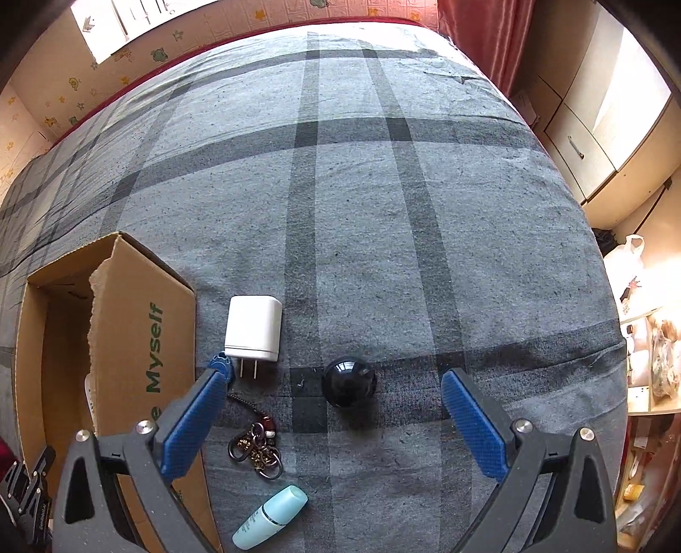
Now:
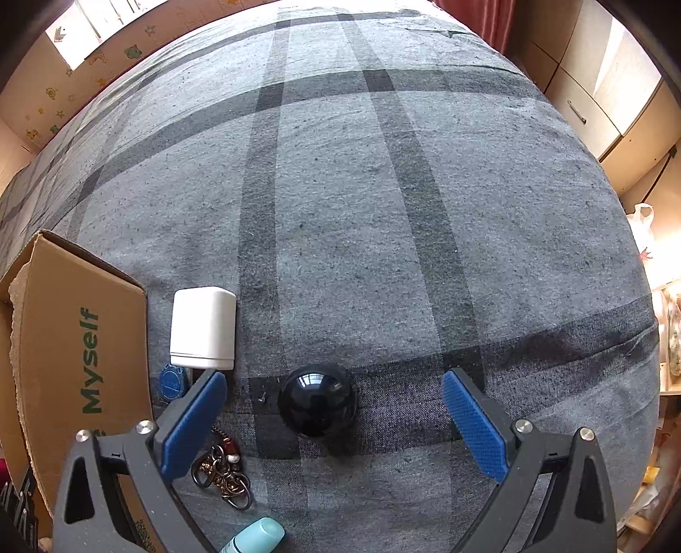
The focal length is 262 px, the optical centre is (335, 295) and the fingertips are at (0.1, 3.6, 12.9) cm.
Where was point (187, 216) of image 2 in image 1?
[237, 234]
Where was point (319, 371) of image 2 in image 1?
[351, 360]
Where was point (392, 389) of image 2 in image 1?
[399, 379]
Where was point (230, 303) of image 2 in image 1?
[278, 309]
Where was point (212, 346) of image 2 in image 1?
[266, 341]
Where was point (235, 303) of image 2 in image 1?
[281, 310]
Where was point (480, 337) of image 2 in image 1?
[464, 345]
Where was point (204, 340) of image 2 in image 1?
[260, 336]
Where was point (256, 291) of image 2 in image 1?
[299, 302]
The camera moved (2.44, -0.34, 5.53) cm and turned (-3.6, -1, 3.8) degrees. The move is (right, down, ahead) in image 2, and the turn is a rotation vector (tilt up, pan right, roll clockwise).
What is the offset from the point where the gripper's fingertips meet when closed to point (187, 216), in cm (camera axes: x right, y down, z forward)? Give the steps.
Match in image 1: (237, 234)
Lens distortion: too large to triangulate
Depth ≈ 18.4 cm
Right of the camera ≈ -12.2 cm
Down from the camera ≈ -6.5 cm
Offset = (right, down, depth) - fingertips = (-12.2, -6.5, 18.4) - (0.1, 3.6, 12.9) = (-12.3, -10.1, 5.5) cm
Would closing now pinch that exact spot? no
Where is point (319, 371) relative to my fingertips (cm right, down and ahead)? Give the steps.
Match in image 1: (351, 360)
Lens distortion: small
Without the rotation = (351, 360) rotated by (3.6, 1, -3.8) degrees = (359, 342)
Shift in x = 359 - 319 = 40 px
Pixels from centre = 359 - 335 = 24 px
Depth = (focal length × move right - pixels from centre × move ahead) / shift = (262 × 2.44 - 24 × 5.53) / 40 = (639.28 - 132.72) / 40 = 506.56 / 40 = 12.7 cm
Right of the camera = (x - centre x) × depth / focal length = (319 - 335) × 12.7 / 262 = -0.8 cm
Down from the camera = (y - centre y) × depth / focal length = (371 - 295) × 12.7 / 262 = 3.7 cm
Offset = (right, down, depth) - fingertips = (-0.8, 3.7, 12.7) - (0.1, 3.6, 12.9) = (-0.9, 0.1, -0.2) cm
Would closing now pinch that exact spot? yes
